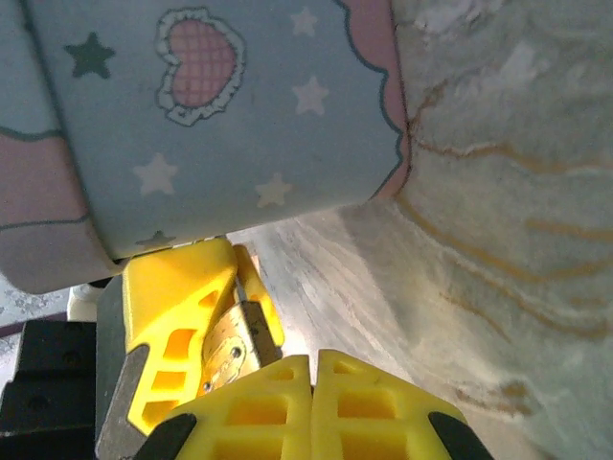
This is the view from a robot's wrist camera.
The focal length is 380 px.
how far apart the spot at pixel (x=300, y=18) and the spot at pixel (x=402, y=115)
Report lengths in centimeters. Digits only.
2.6

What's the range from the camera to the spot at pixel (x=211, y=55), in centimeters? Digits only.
5.7

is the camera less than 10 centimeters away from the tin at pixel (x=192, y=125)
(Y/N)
Y

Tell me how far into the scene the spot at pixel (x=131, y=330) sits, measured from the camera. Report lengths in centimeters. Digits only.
10.5

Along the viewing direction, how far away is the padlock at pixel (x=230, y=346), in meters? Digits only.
0.106

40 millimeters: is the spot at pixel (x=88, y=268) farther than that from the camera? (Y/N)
Y

